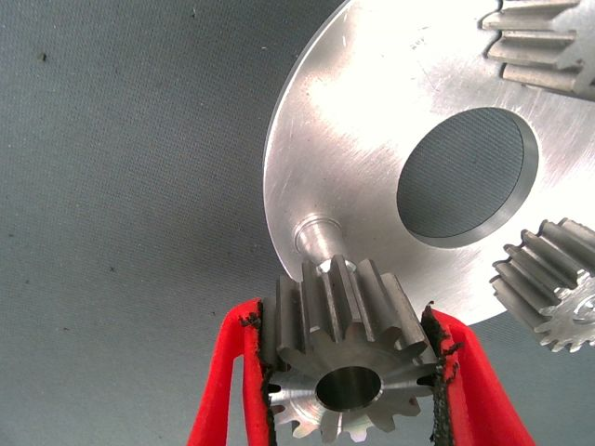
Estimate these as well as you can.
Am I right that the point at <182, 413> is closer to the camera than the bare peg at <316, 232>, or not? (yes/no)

no

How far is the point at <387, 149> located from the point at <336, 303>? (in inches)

2 inches

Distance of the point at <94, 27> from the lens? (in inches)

4 inches

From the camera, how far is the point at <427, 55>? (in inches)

4 inches

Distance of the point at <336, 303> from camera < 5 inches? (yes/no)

yes

